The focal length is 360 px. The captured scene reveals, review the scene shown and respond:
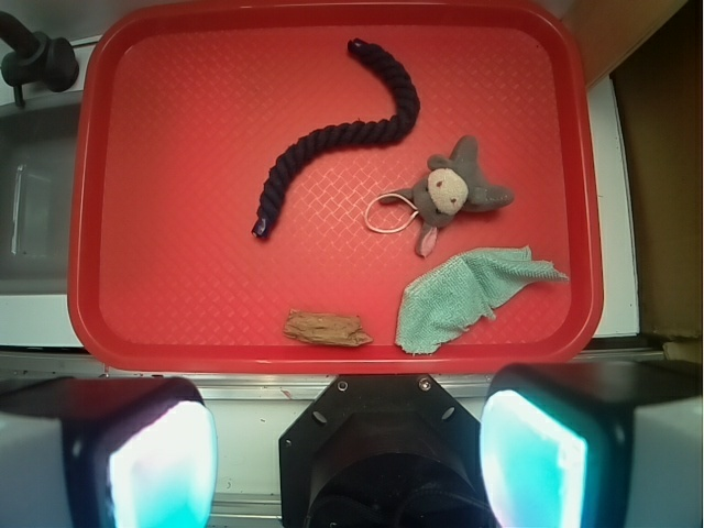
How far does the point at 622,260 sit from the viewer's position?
286 millimetres

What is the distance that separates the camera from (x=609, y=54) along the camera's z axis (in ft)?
0.845

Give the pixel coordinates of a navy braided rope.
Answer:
(341, 138)

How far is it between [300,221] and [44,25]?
1.040 ft

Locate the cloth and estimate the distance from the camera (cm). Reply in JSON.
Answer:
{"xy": [466, 296], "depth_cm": 26.1}

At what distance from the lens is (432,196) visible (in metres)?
0.253

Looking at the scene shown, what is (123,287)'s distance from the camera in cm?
28.6

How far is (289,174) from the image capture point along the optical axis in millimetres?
282

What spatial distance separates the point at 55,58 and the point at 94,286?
207 millimetres

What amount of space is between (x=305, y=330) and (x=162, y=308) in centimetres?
11.7

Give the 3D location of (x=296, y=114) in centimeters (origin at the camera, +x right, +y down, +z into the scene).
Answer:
(-3.1, -12.6, 29.4)

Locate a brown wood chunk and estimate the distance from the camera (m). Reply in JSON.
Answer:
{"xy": [328, 328], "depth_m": 0.270}

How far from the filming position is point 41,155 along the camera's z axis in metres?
0.308

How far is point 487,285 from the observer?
0.877ft

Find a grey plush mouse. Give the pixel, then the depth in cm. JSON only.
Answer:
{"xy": [451, 193], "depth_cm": 24.6}

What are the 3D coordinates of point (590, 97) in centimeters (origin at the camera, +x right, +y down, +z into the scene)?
(22.2, -14.9, 29.5)

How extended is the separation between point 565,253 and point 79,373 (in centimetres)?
40.8

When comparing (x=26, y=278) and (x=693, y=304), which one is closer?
(x=693, y=304)

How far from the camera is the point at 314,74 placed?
0.971 feet
